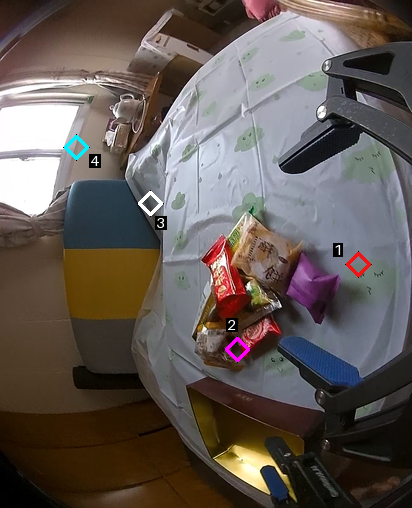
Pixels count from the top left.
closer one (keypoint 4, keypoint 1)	Keypoint 1
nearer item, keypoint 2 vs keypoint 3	Keypoint 2
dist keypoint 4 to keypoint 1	158.5 cm
